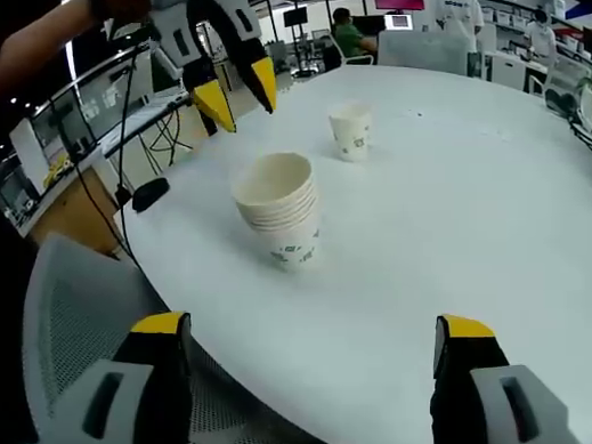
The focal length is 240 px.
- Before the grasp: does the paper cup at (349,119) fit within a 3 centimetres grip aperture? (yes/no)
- No.
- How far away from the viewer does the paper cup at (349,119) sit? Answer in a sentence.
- The estimated depth of the paper cup at (349,119) from the camera is 34 centimetres.
